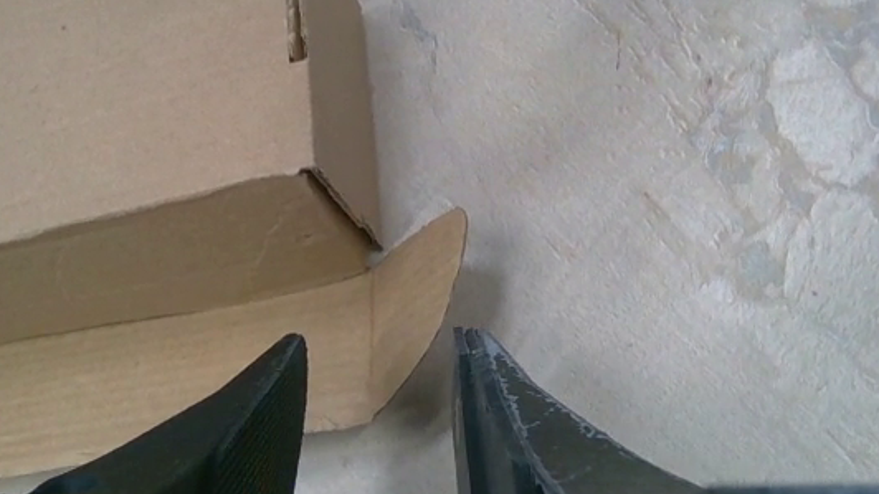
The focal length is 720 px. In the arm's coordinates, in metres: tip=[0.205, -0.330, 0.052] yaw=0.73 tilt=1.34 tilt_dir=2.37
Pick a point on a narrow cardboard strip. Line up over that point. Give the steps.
Narrow cardboard strip: pixel (19, 408)
Going straight down, the gripper lands at: (433, 389)
Offset right in the image ≈ -0.117 m
Offset up in the image ≈ -0.002 m
Image right, in the arm's axes = (cos(yaw), sin(yaw)) = (cos(0.73), sin(0.73)) = (0.745, 0.667)
Image up, in the arm's axes = (-sin(yaw), cos(yaw)) = (-0.667, 0.745)
Move = offset right · image right + offset up · image up = -0.117 · (0.745, 0.667) + (-0.002) · (-0.667, 0.745) = (-0.086, -0.080) m
Target = tip + move = (0.205, -0.330) + (-0.086, -0.080) = (0.119, -0.410) m
Distance to move = √((-0.086)² + (-0.080)²) = 0.117 m
Lined up before the move (within 0.02 m)? 0.117 ≥ 0.02, so no
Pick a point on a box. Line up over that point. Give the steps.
Box: pixel (47, 194)
Going straight down, the gripper lands at: (433, 389)
Offset right in the image ≈ -0.082 m
Offset up in the image ≈ 0.037 m
Image right, in the arm's axes = (cos(yaw), sin(yaw)) = (cos(0.73), sin(0.73)) = (0.745, 0.667)
Image up, in the arm's axes = (-sin(yaw), cos(yaw)) = (-0.667, 0.745)
Move = offset right · image right + offset up · image up = -0.082 · (0.745, 0.667) + 0.037 · (-0.667, 0.745) = (-0.086, -0.027) m
Target = tip + move = (0.205, -0.330) + (-0.086, -0.027) = (0.119, -0.357) m
Distance to move = √((-0.086)² + (-0.027)²) = 0.090 m
Lined up before the move (within 0.02 m)? 0.090 ≥ 0.02, so no
